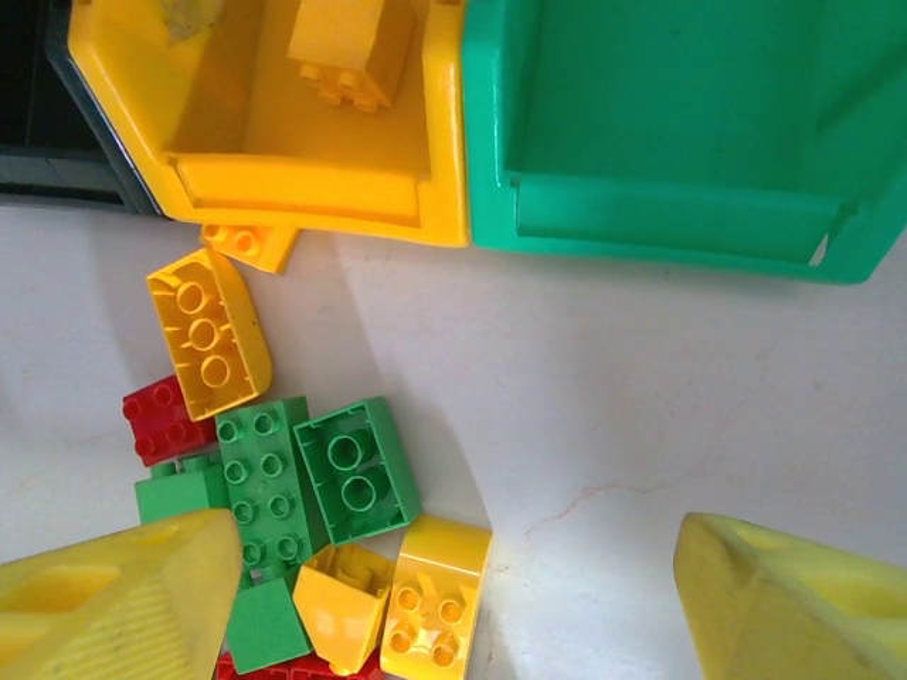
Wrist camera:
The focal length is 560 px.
Would 'it's to the right of the yellow lego at (440, 574)' be a correct hint for locating the red block at (156, 411) in this photo?
no
Would choosing the red block at (156, 411) be an error if the request was for whichever of the red block at (156, 411) and the green brick at (357, 463) is further right in the image?
yes
